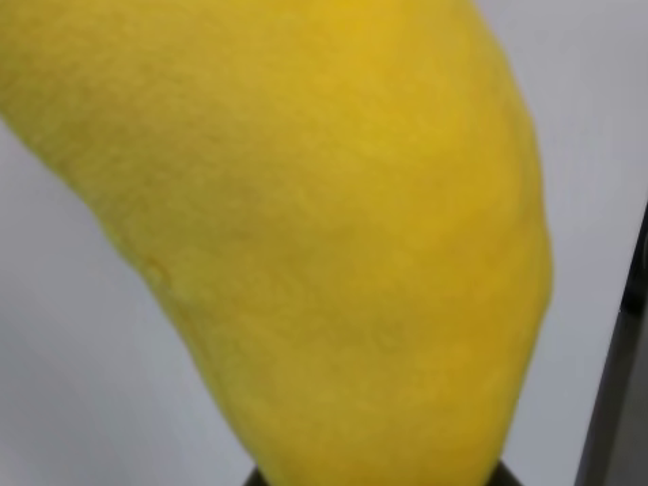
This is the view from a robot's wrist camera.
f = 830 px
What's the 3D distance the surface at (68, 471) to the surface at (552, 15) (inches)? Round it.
Approximately 10 in.
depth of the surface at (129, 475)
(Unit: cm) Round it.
Roughly 33 cm from the viewpoint.
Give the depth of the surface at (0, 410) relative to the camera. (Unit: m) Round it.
It's roughly 0.33 m from the lens.
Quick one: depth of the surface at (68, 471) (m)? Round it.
Close to 0.33 m.
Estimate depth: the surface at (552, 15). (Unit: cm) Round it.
Roughly 32 cm.
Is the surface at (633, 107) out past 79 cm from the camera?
No
